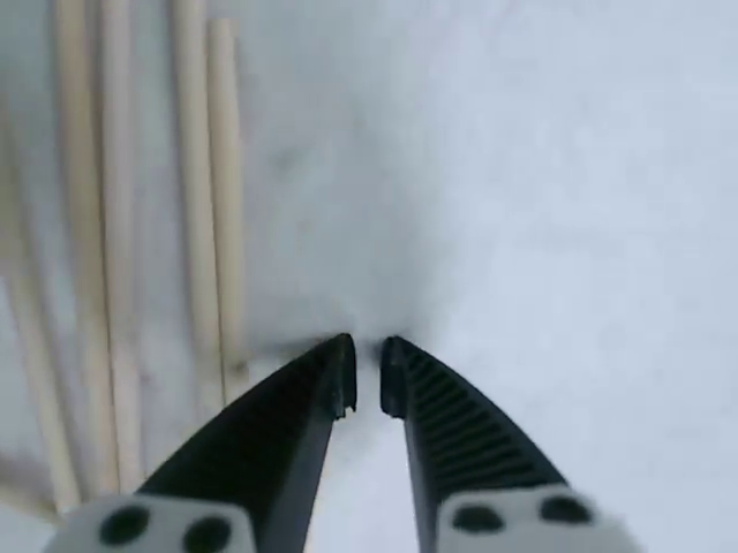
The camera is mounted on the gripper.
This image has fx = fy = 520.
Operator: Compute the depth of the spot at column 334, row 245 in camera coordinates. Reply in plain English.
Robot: Estimated at 0.127 m.
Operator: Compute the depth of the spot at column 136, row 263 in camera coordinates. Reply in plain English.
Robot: Estimated at 0.124 m.
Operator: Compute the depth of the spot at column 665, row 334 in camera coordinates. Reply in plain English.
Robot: Estimated at 0.138 m.
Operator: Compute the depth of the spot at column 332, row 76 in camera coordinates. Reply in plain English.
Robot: Estimated at 0.112 m.
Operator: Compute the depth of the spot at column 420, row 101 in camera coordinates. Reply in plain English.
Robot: Estimated at 0.115 m.
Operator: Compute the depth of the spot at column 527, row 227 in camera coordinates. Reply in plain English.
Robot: Estimated at 0.126 m.
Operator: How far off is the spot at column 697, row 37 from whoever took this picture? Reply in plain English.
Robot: Roughly 0.112 m.
